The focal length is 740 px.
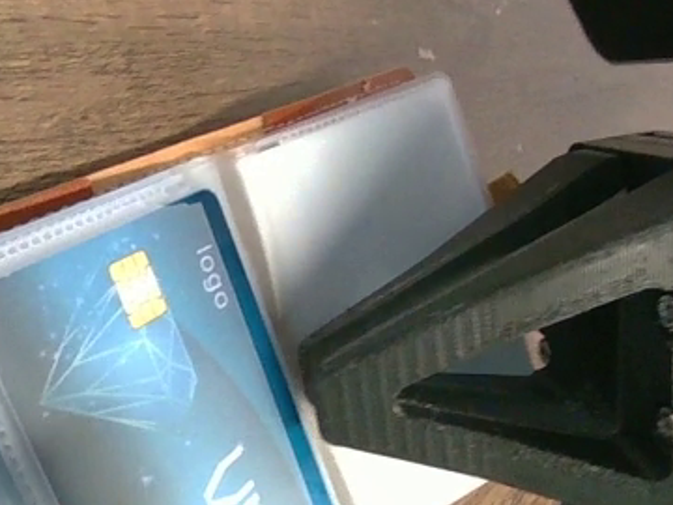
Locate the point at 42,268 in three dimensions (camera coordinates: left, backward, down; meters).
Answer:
(0.043, -0.103, 0.002)

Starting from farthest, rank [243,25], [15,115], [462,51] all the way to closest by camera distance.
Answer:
1. [462,51]
2. [243,25]
3. [15,115]

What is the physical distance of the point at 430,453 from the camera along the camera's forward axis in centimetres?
13.7

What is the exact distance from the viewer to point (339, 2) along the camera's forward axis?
0.194 metres

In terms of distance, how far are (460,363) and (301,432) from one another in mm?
36

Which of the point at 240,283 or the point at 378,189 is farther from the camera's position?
the point at 378,189

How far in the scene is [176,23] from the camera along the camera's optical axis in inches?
5.85

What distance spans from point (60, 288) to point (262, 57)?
8.3cm

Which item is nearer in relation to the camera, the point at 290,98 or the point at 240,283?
the point at 240,283

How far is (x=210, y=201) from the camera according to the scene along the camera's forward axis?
134mm

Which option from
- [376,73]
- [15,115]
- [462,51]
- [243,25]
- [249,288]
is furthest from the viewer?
[462,51]

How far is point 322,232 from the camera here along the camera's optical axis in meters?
0.155

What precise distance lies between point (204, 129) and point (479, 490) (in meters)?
0.132

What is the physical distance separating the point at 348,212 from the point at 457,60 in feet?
0.341

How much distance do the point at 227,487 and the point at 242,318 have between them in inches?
1.19

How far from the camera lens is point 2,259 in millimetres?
99

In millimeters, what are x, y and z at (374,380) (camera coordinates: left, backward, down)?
(-7, -134, 24)

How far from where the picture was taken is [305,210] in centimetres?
15.3

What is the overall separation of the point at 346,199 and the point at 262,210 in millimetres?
21

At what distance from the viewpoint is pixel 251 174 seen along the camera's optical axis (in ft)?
0.476

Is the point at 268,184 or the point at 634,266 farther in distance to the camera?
the point at 268,184

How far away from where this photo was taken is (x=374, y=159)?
6.43 inches

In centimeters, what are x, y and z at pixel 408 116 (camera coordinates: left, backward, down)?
(-1.6, -17.1, -3.1)
